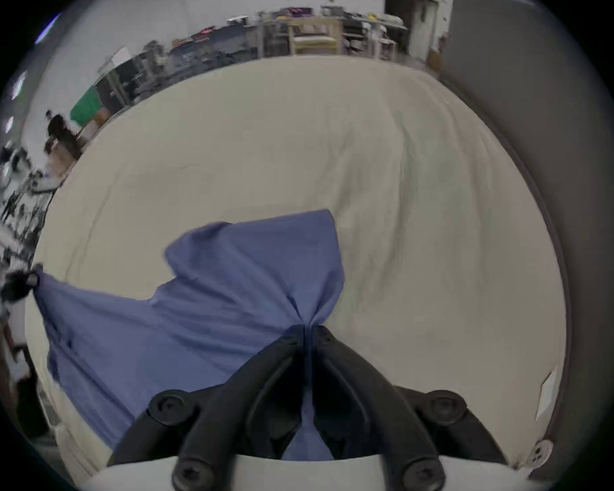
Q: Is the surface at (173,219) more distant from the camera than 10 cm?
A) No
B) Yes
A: B
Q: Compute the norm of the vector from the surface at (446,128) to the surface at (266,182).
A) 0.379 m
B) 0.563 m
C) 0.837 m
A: A
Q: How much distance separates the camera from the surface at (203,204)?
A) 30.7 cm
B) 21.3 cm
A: B
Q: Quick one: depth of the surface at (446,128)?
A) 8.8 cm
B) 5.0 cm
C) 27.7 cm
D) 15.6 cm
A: C
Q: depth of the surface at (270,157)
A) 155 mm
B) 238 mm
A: B
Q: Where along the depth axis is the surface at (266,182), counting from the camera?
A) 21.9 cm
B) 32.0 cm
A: A
